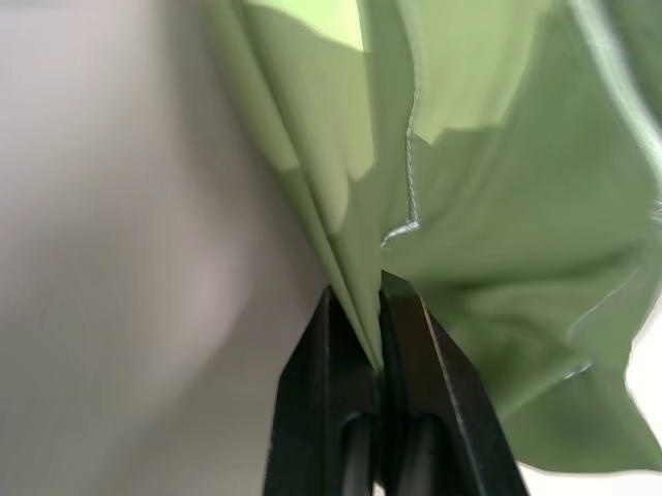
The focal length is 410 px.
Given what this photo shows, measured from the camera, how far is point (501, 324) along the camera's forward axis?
107 millimetres

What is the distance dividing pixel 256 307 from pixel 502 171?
7.6 centimetres

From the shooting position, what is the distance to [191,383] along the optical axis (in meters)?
0.08

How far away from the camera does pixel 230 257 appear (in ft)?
0.28

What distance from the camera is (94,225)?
2.97 inches

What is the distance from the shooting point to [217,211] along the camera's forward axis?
0.274ft

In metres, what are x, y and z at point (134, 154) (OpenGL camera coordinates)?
(-0.037, 0.018, -0.079)

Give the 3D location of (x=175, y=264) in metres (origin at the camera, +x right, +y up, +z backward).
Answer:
(-0.029, -0.003, -0.080)

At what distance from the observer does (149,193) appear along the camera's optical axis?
0.258 ft

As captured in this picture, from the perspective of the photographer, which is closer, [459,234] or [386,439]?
[386,439]

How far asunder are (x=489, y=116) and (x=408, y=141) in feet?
0.09

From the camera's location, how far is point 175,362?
0.261ft

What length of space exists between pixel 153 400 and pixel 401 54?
0.303 ft

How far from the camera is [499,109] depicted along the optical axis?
0.363 feet

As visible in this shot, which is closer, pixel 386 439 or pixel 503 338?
pixel 386 439

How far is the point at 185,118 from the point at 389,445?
2.79 inches

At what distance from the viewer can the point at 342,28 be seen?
0.09 m

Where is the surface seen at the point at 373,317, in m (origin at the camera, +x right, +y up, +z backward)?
(0.008, -0.012, -0.068)

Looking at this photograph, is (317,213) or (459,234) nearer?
(317,213)

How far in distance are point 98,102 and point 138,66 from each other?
1.0cm

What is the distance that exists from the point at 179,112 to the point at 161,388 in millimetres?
55
